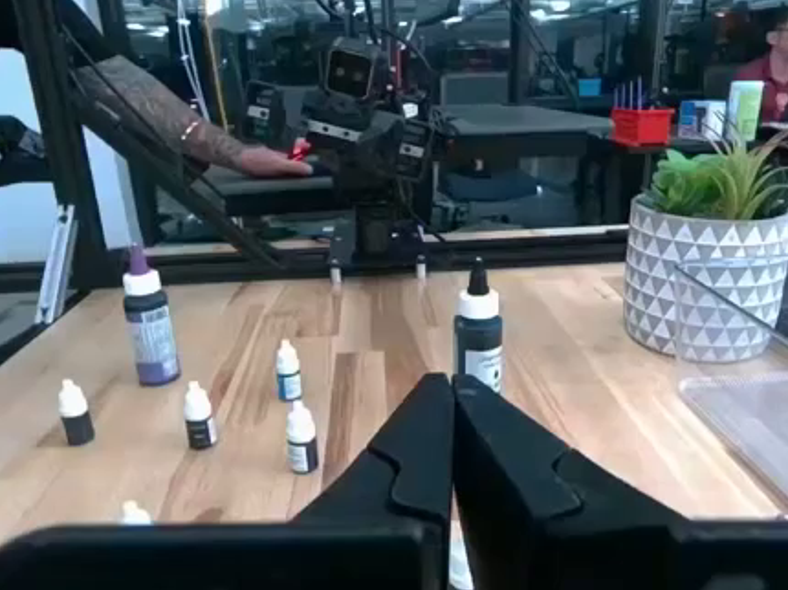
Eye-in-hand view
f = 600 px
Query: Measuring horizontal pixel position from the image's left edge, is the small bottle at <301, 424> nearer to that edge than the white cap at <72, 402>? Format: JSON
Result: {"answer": "no"}
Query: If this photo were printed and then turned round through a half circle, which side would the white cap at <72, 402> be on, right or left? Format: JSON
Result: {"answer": "right"}
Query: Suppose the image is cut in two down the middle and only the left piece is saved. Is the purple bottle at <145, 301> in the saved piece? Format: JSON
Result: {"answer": "yes"}
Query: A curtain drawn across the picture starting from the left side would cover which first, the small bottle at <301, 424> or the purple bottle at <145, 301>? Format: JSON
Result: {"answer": "the purple bottle"}
